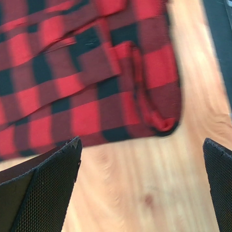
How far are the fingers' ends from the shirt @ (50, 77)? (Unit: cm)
19.4 centimeters.

